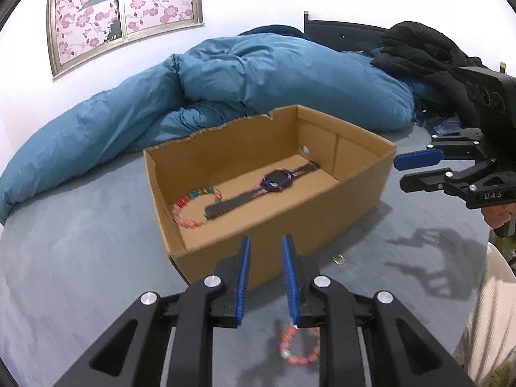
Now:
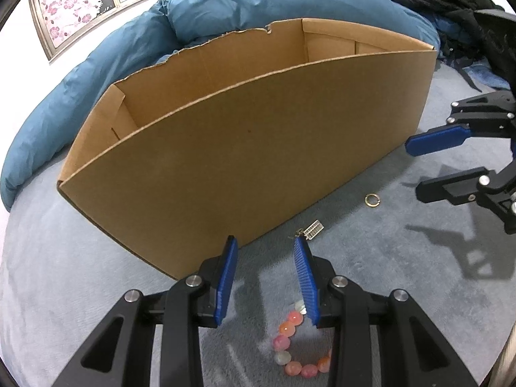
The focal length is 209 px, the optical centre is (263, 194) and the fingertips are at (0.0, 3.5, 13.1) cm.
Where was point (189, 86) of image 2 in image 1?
[205, 161]
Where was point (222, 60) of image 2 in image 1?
[234, 141]
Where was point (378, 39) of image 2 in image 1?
[355, 135]
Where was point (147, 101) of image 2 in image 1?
[173, 171]
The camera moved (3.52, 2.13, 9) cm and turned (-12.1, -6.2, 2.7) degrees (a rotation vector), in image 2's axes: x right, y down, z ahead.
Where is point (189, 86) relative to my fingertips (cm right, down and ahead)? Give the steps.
Match in image 1: (205, 161)
Lens distortion: too large to triangulate
Depth ≈ 24.0 cm
Right of the camera ≈ -9.9 cm
Down from the camera ≈ -14.5 cm
Offset = (right, down, depth) - fingertips = (-9.9, -14.5, 24.0) - (0.0, 3.5, 13.1) = (-9.9, -18.0, 10.9) cm
Between the fingers? no
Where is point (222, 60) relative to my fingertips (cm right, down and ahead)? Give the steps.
Match in image 1: (234, 141)
Lens distortion: too large to triangulate
Depth ≈ 23.7 cm
Right of the camera ≈ -5.5 cm
Down from the camera ≈ -18.2 cm
Offset = (right, down, depth) - fingertips = (-5.5, -18.2, 23.7) - (0.0, 3.5, 13.1) = (-5.5, -21.7, 10.6) cm
Between the fingers? no
